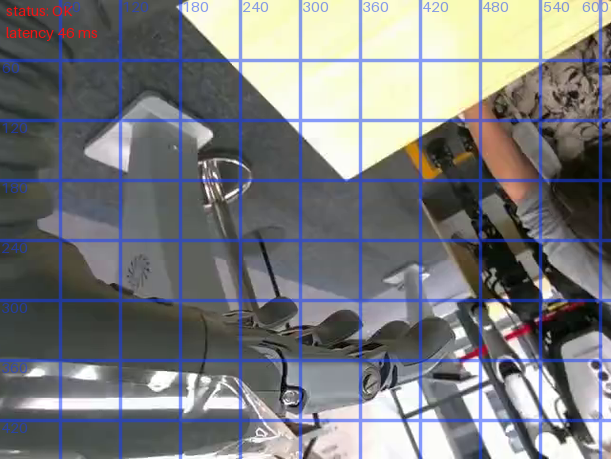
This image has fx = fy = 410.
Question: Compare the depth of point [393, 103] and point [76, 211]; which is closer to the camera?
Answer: point [393, 103]

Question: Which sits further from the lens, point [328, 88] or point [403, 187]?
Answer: point [403, 187]

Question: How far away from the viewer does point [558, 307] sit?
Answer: approximately 5.1 ft

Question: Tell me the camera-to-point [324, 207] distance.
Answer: approximately 6.8 ft

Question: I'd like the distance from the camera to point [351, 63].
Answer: approximately 1.4 ft

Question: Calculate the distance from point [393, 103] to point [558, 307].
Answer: approximately 4.8 ft

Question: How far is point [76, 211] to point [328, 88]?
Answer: approximately 4.6 ft

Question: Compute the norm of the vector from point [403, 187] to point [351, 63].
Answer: approximately 5.9 ft

